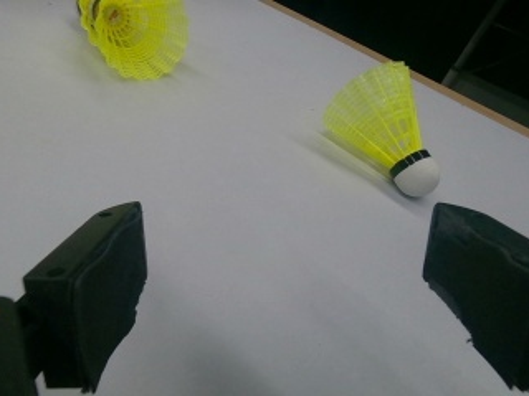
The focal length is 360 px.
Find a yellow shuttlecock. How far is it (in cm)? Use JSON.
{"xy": [136, 28], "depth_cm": 26.1}
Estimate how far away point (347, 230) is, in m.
0.195
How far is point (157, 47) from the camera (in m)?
0.262
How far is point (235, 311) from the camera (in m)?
0.144
